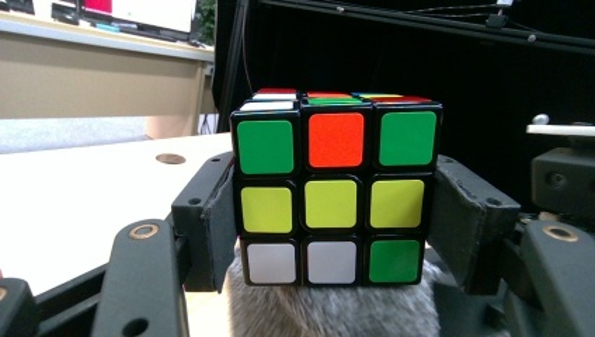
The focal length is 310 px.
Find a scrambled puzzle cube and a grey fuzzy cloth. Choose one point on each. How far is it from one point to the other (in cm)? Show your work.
Scrambled puzzle cube: at (336, 152), depth ~ 8.9 cm
Grey fuzzy cloth: at (340, 305), depth ~ 10.5 cm
Gap across the image ~ 5.2 cm
Depth gap = 10.5 - 8.9 = 1.6 cm
Total distance = sqrt(gap across the image**2 + depth gap**2) = sqrt(5.2**2 + 1.6**2) = 5.4 cm
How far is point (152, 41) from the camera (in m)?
1.550
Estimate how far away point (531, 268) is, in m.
0.060
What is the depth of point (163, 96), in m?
1.729
